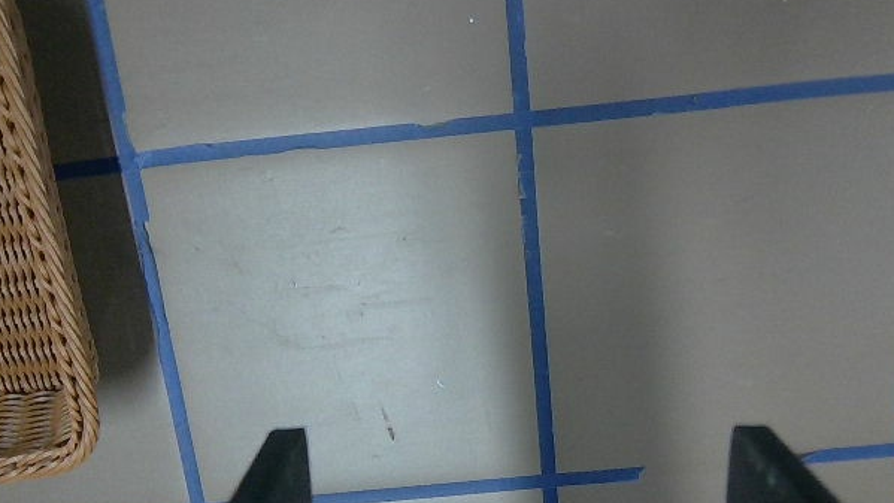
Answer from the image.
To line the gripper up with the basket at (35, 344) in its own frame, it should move 282 mm left and 59 mm down.
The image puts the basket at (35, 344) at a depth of 427 mm.
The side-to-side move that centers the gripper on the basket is 282 mm left.
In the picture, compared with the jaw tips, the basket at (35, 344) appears higher.
